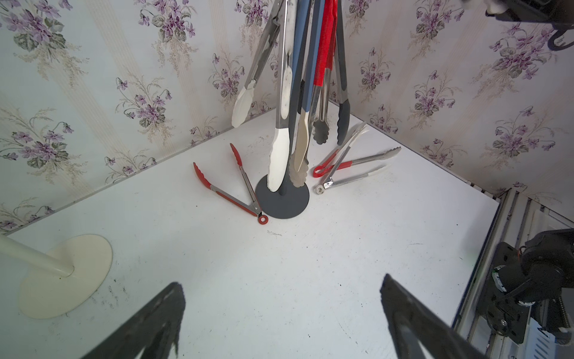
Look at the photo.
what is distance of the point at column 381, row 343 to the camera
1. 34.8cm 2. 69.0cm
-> 1
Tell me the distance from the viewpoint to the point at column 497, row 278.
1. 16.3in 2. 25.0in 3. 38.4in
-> 1
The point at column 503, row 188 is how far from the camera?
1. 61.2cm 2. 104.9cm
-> 1
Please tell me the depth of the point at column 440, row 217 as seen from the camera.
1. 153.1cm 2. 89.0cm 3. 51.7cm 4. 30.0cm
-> 3
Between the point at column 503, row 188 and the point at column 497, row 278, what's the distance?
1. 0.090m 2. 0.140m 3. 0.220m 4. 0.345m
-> 4
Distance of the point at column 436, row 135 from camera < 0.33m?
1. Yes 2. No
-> 2
